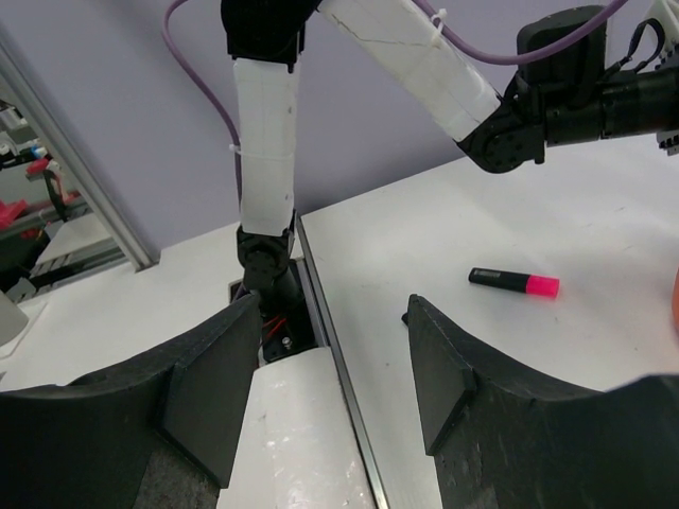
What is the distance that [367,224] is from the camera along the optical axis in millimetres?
717

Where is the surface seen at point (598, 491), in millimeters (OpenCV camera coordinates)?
(25, 24, 41)

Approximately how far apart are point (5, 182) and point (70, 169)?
2.364 feet

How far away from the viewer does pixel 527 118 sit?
395mm

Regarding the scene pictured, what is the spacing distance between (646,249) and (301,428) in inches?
18.14

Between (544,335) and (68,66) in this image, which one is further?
(68,66)

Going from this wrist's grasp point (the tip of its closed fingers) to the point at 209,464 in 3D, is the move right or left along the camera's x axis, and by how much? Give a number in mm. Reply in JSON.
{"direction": "left", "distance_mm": 27}

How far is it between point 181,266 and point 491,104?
0.60 meters

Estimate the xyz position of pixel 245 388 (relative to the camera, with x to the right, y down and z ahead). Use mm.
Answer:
(-32, 42, 128)

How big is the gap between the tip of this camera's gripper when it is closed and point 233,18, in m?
0.29

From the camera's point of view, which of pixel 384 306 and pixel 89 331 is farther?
pixel 89 331

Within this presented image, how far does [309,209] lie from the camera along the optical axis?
2.802ft

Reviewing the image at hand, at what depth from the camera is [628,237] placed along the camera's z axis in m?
0.53

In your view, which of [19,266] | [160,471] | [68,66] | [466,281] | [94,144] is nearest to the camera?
[160,471]

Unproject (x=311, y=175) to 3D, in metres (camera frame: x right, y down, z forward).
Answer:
(-0.073, -0.149, 0.816)

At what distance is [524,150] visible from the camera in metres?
0.40

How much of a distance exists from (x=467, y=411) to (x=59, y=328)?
82.7cm

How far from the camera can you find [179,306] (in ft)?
2.19

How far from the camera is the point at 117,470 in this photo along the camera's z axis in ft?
0.20

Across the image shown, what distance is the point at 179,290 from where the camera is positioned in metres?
0.70

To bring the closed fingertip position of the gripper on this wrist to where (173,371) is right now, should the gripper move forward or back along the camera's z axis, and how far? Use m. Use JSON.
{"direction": "back", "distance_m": 0.069}

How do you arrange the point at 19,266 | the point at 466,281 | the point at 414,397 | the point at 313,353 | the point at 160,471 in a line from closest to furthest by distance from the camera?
the point at 160,471 → the point at 414,397 → the point at 313,353 → the point at 466,281 → the point at 19,266

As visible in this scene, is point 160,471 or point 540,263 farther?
point 540,263

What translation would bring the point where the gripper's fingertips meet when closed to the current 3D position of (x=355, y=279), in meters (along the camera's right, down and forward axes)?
(0.016, 0.022, 0.461)

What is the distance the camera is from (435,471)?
10.0 cm

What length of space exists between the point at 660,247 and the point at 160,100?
74.3cm

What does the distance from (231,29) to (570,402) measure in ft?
1.22
